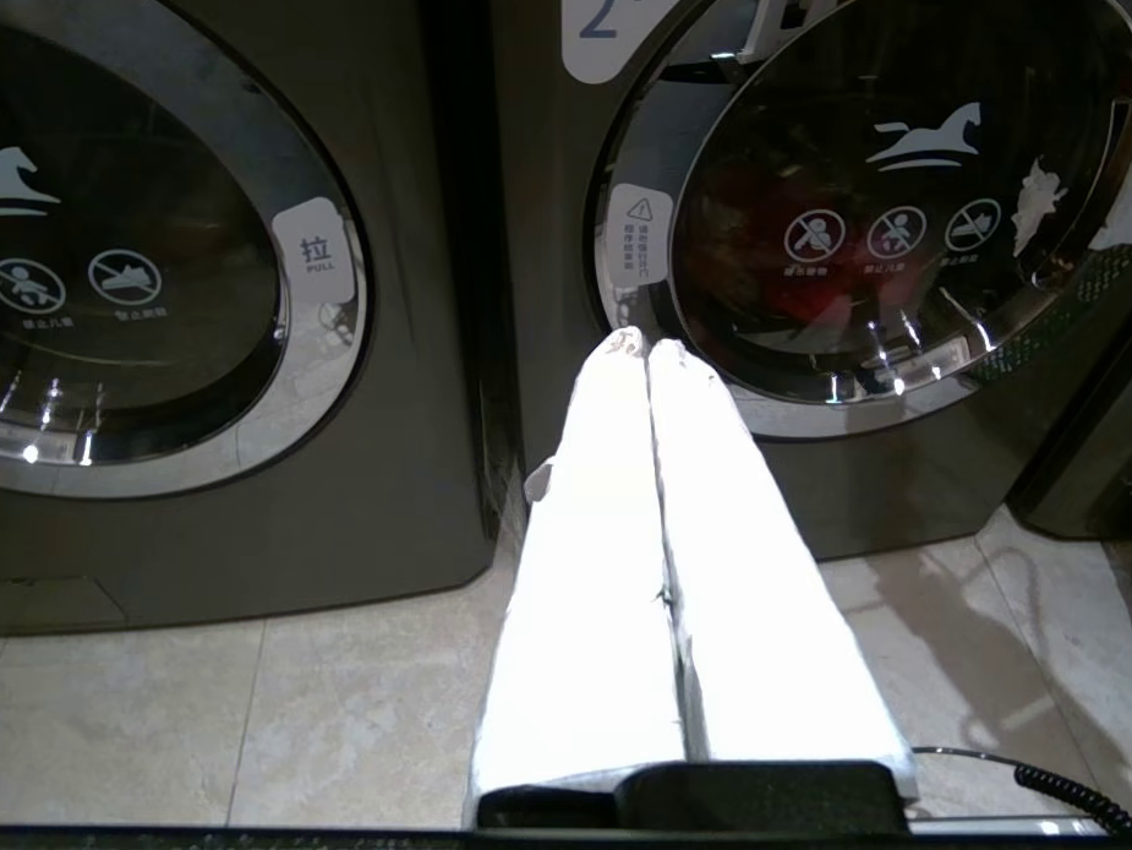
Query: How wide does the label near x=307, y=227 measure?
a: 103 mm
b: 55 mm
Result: b
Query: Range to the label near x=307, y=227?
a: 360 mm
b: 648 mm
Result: b
